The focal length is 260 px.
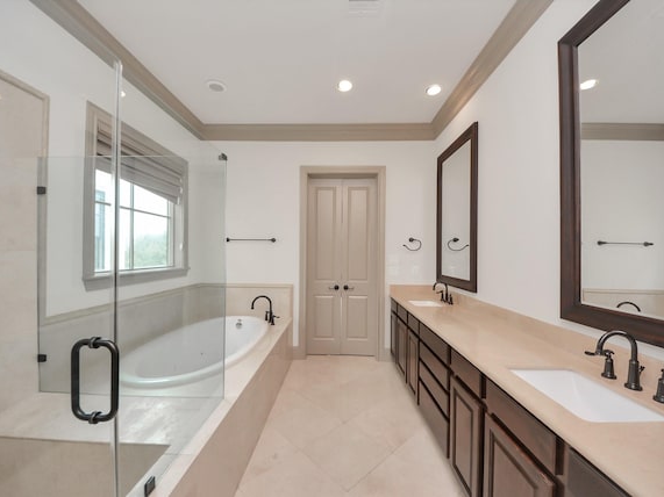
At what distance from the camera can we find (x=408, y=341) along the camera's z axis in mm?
2378

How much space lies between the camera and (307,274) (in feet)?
10.9

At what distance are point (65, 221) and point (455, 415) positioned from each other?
2.41m

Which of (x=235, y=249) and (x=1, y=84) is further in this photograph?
(x=235, y=249)

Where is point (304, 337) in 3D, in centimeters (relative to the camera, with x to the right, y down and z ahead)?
(-35, 110, 318)

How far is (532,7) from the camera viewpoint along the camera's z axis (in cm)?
154

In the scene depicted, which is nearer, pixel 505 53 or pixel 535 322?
pixel 535 322

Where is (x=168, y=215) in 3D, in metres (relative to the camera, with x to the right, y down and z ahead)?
(-1.13, -0.23, 1.76)

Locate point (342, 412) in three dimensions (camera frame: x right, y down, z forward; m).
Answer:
(0.09, 1.37, 2.14)

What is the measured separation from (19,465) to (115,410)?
63 centimetres

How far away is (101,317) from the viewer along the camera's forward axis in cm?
143

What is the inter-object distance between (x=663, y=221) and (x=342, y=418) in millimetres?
2170

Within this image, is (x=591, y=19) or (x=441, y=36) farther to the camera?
(x=441, y=36)

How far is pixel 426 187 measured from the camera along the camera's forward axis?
315 cm

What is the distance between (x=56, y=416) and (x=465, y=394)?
1978 mm

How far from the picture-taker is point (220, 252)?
89.5 inches

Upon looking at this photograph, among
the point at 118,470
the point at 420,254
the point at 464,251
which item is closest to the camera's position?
the point at 118,470

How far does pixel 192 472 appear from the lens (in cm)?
104

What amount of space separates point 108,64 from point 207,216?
106 cm

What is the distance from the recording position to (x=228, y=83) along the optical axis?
2.38 m

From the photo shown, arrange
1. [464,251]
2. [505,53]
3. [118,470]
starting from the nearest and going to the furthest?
[118,470], [505,53], [464,251]

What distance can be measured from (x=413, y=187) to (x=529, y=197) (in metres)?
1.63

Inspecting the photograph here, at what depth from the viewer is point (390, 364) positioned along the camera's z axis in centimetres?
309
